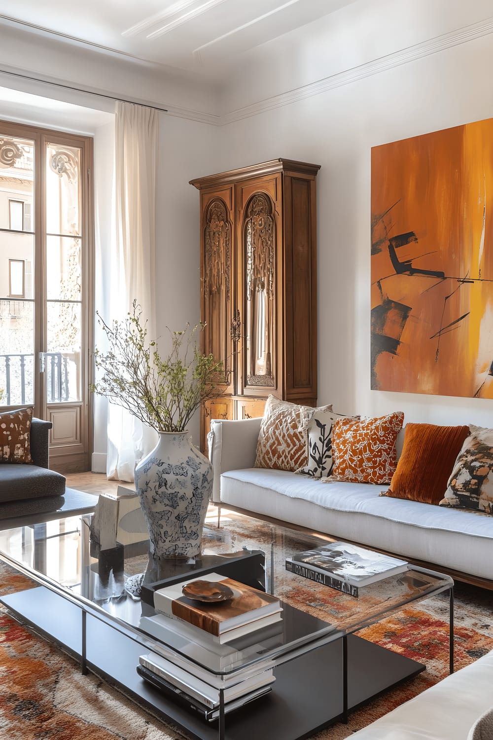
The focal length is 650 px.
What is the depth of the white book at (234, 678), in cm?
163.8
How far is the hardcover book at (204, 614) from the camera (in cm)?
176.4
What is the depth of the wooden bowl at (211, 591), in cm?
182.5
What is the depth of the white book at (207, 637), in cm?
171.6
